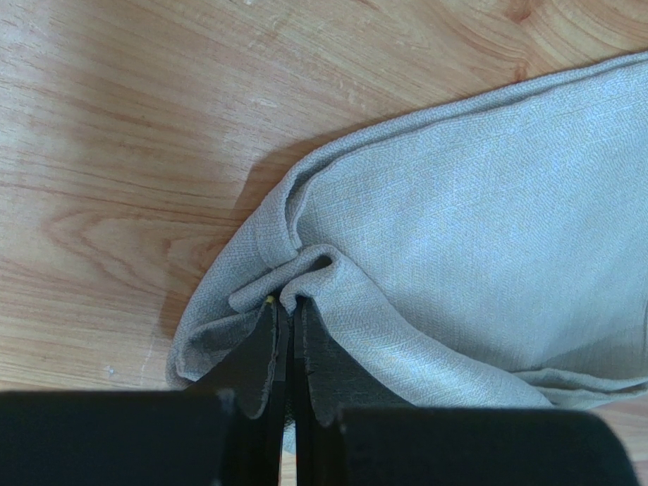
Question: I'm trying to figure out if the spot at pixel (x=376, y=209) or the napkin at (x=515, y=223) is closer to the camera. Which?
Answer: the spot at pixel (x=376, y=209)

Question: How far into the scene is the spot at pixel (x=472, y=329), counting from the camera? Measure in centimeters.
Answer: around 20.4 centimetres

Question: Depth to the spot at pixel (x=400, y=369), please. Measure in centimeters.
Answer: around 16.9 centimetres

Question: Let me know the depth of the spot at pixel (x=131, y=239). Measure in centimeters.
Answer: around 12.6 centimetres

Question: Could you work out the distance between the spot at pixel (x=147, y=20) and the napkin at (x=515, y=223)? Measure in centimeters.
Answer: around 14.6 centimetres

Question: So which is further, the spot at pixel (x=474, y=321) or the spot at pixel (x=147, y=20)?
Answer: the spot at pixel (x=474, y=321)

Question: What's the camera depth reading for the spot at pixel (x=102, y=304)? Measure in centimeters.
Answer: around 13.2 centimetres

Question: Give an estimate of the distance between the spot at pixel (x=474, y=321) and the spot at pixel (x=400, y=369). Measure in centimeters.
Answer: around 5.0 centimetres

